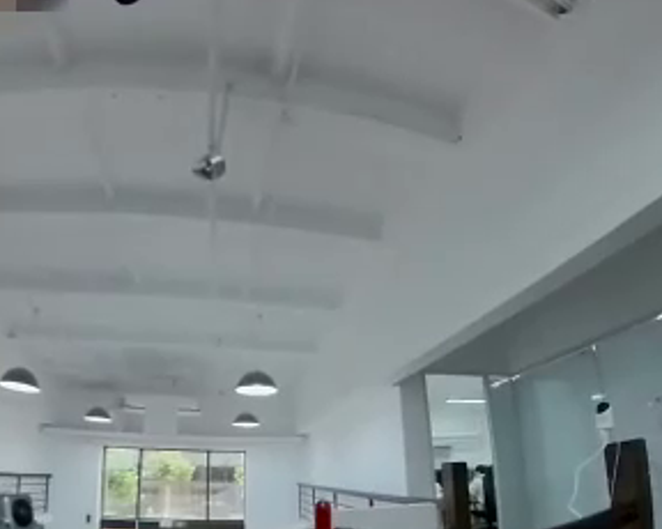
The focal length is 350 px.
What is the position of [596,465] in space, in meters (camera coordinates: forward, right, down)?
(2.754, 2.929, 1.978)

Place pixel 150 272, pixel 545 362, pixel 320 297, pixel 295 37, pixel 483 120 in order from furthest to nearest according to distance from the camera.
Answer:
pixel 320 297 → pixel 150 272 → pixel 545 362 → pixel 483 120 → pixel 295 37

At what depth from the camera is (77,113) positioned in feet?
8.31

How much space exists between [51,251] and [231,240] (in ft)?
7.64

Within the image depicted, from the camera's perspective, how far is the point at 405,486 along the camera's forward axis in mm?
3143

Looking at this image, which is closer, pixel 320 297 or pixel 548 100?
pixel 548 100

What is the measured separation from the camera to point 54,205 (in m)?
3.15

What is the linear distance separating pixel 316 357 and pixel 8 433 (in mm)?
6641

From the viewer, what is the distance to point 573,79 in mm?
1708

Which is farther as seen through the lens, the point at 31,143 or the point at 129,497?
the point at 129,497

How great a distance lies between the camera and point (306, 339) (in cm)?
601.3

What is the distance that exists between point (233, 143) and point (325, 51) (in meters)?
1.13

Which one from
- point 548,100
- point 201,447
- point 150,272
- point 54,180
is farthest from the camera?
point 201,447

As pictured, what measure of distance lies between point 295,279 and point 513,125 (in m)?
3.29

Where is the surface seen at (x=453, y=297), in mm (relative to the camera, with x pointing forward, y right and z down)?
(2560, 935, 227)

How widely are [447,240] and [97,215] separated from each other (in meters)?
3.53

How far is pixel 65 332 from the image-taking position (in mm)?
4783

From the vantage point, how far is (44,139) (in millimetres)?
2634

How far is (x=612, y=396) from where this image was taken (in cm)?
285.7

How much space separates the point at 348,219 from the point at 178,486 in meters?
6.17

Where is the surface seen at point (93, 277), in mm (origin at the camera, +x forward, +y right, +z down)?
(4269, -3257, 27)

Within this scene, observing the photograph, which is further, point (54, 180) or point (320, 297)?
point (320, 297)

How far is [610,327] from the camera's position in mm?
3039
